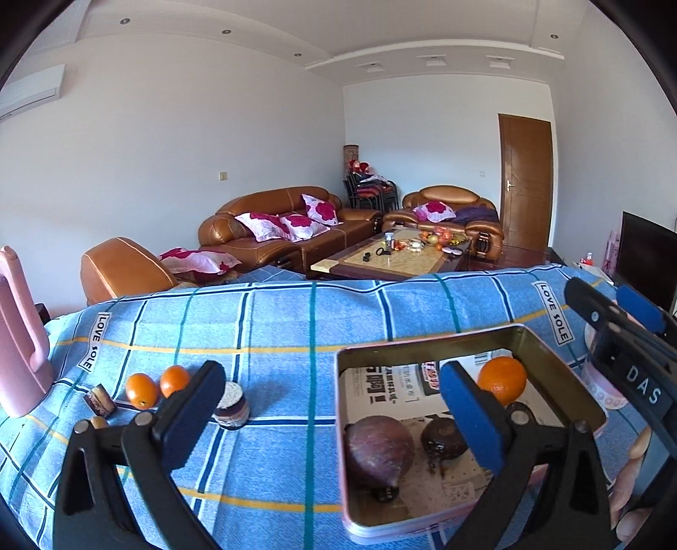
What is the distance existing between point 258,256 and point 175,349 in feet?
5.349

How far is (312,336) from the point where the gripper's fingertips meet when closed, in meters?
0.131

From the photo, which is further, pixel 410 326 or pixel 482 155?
pixel 482 155

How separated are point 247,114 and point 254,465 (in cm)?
317.4

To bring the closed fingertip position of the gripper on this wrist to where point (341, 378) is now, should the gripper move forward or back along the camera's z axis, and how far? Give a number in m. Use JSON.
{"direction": "forward", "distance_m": 0.091}

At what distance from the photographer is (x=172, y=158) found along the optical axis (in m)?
1.801

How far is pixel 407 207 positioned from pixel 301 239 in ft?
6.392

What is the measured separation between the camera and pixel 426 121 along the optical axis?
3234mm

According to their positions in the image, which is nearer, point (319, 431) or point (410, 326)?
point (319, 431)

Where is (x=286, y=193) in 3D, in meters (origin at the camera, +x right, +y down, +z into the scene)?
(-0.516, -1.102, 2.829)

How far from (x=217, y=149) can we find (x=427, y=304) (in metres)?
2.710

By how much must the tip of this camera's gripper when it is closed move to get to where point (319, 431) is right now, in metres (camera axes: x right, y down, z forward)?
(-0.009, 0.079, 0.056)

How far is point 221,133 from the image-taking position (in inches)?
85.01

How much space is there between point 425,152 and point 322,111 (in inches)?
68.01

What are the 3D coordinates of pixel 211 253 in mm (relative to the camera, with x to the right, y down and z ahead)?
(-679, -204, 1362)

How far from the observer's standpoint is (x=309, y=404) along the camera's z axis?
212mm

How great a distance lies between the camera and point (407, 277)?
127.9 cm

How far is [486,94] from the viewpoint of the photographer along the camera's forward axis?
2.549 m

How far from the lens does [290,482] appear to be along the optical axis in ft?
0.464

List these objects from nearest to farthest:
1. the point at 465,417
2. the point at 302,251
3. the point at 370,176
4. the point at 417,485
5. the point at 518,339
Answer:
1. the point at 465,417
2. the point at 417,485
3. the point at 518,339
4. the point at 302,251
5. the point at 370,176

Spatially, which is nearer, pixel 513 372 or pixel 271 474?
pixel 271 474

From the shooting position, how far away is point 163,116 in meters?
1.581

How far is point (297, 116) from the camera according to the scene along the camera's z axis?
9.798 ft

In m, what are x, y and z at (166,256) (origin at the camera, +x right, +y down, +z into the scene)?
(-1.093, -0.221, 1.468)

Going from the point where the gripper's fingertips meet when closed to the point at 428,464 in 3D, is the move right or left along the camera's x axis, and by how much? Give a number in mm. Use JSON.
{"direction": "right", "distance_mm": 71}

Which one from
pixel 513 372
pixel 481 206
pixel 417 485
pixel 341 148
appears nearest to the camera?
pixel 417 485

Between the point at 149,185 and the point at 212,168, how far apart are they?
0.706m
